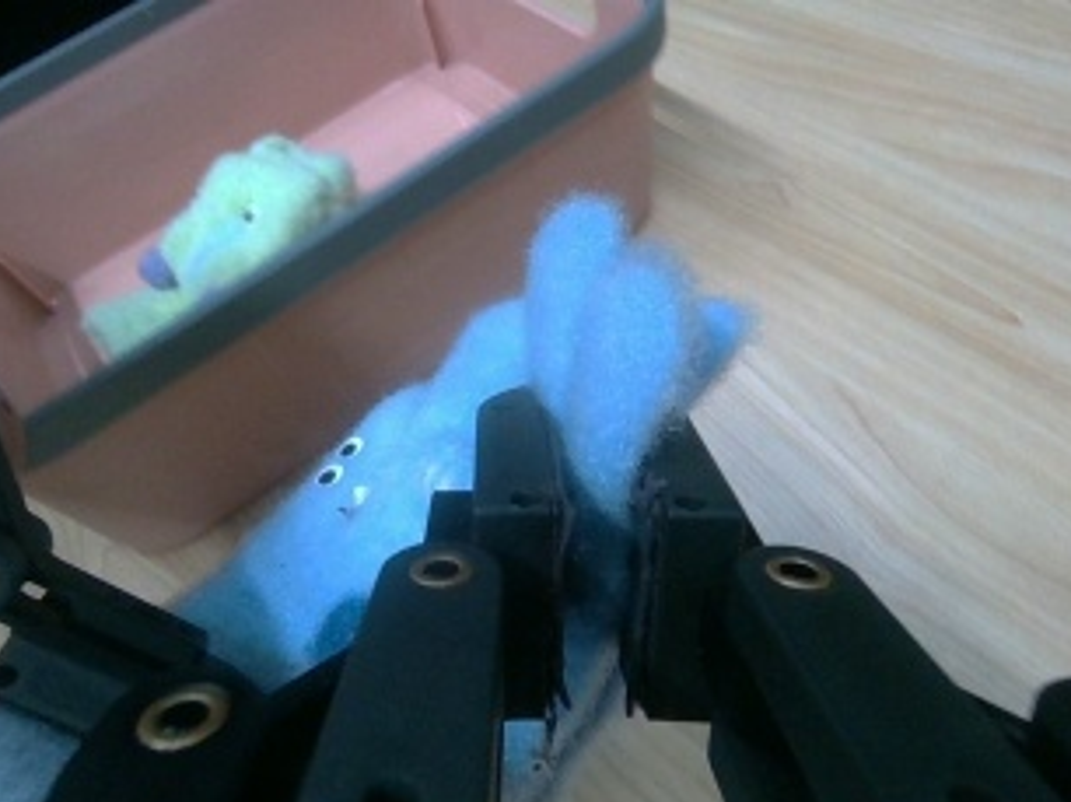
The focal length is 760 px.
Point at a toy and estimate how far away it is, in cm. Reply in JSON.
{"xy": [274, 187], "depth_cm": 28.2}
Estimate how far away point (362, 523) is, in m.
0.11
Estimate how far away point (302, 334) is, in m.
0.23
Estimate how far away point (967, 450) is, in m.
0.23
